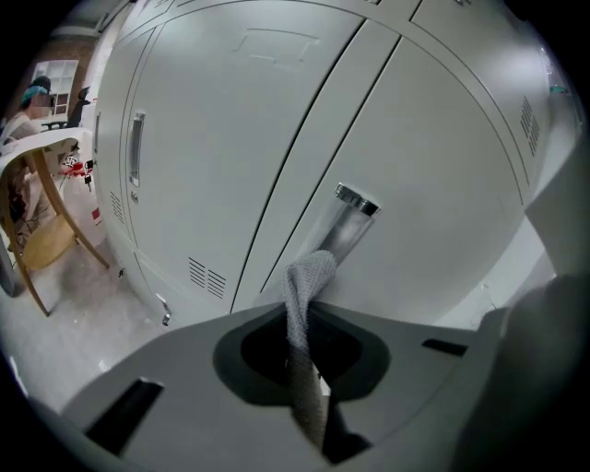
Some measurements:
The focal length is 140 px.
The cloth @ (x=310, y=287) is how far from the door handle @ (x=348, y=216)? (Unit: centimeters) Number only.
6.1
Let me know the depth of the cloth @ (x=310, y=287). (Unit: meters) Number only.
0.099
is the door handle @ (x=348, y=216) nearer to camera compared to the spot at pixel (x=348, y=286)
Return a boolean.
True
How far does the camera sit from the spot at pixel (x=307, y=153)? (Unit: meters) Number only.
0.088
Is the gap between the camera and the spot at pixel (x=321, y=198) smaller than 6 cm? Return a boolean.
False
